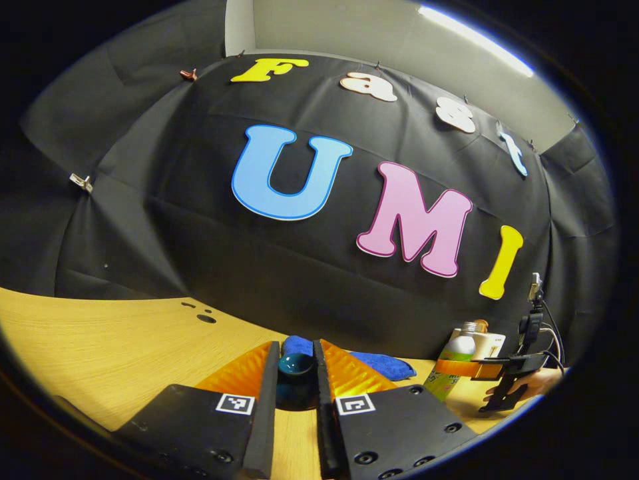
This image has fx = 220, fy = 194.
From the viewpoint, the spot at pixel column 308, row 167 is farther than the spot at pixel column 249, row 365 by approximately 523 mm.
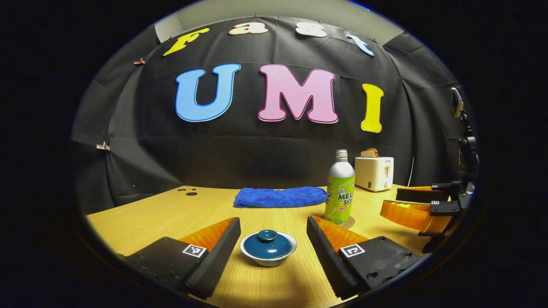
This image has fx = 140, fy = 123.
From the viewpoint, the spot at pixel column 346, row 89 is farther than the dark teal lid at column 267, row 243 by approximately 402 mm.
